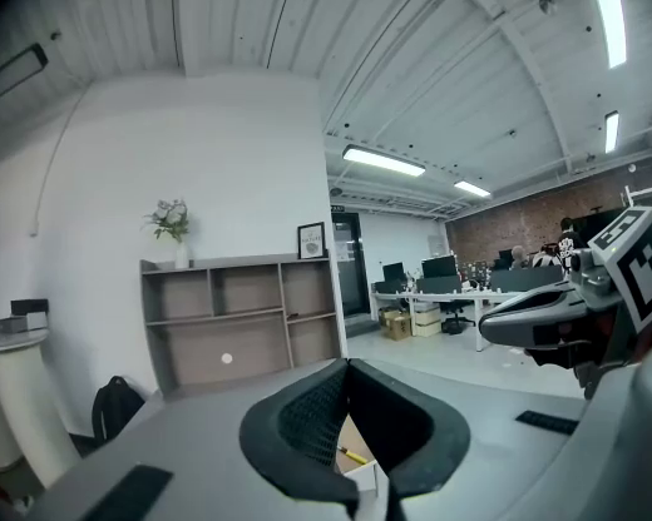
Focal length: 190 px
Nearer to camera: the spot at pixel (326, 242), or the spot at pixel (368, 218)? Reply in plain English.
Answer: The spot at pixel (326, 242), I think.
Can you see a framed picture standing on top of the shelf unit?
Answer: Yes, a framed picture with a dark frame stands on top of the shelf unit.
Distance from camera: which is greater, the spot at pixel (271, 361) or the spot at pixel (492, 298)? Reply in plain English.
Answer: The spot at pixel (492, 298) is farther.
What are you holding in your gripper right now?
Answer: Nothing that can be clearly seen.
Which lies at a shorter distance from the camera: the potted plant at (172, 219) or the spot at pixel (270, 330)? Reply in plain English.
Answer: That's the potted plant at (172, 219).
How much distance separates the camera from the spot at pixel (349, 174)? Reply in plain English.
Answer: Around 297.3 centimetres.
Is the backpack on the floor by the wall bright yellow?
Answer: No, the backpack by the wall is black.
